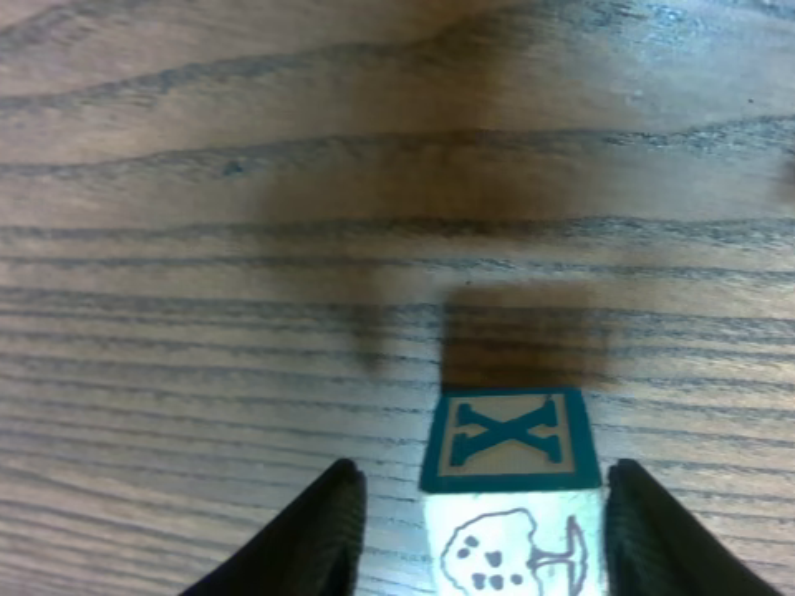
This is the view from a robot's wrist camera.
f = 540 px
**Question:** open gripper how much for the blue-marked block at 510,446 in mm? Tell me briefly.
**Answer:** Roughly 29 mm.

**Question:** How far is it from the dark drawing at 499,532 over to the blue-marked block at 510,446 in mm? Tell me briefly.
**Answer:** About 14 mm apart.

